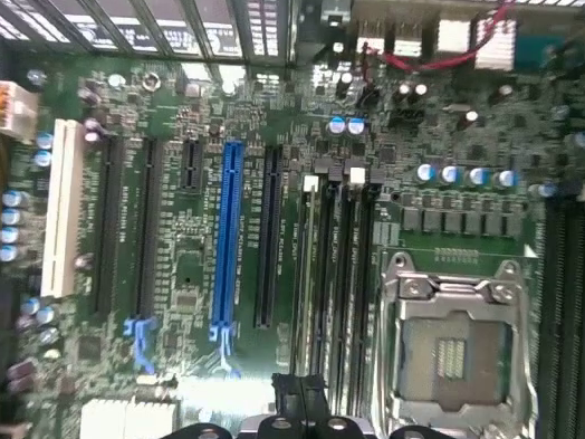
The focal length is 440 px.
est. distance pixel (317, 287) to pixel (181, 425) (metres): 0.10
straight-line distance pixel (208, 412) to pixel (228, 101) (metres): 0.16
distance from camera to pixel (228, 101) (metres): 0.23
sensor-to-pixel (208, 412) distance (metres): 0.22
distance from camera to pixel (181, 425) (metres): 0.22
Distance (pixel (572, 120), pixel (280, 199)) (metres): 0.16
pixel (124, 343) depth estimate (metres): 0.22
